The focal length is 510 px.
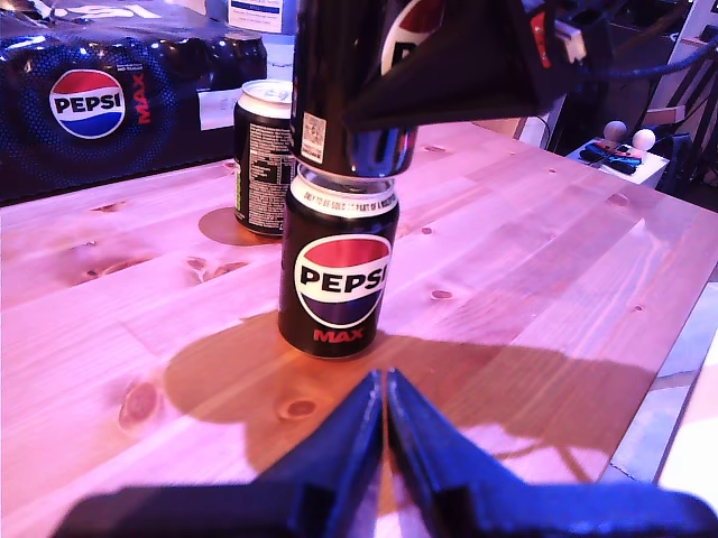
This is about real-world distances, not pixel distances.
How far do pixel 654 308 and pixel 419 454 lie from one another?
413mm

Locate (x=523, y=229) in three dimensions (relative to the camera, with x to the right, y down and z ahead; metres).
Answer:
(0.160, -0.047, 0.519)

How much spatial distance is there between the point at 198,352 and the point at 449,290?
197 mm

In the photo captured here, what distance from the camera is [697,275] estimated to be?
19.29 inches

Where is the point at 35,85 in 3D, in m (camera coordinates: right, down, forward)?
(-0.255, -0.146, 0.391)

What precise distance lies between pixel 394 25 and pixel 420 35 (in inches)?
0.50

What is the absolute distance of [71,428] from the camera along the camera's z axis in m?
0.254

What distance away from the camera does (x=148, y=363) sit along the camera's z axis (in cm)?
29.6

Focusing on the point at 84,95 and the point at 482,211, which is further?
the point at 482,211

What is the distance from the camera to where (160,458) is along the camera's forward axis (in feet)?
0.811

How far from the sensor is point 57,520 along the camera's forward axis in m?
0.216

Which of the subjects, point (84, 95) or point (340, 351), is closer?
point (340, 351)

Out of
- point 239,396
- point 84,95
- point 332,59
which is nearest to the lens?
point 332,59

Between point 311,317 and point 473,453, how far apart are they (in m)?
0.210

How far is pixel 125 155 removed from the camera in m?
0.464

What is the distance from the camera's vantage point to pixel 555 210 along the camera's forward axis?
22.44 inches

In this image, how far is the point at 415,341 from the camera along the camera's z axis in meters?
0.348

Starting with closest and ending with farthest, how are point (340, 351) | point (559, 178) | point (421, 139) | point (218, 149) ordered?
point (340, 351) < point (218, 149) < point (559, 178) < point (421, 139)

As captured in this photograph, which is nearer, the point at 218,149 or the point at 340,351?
the point at 340,351

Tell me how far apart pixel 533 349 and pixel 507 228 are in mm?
187

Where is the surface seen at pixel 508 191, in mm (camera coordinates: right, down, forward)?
(167, -99, 597)

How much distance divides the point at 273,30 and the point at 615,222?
50.7cm

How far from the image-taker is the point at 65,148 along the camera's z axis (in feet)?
1.391
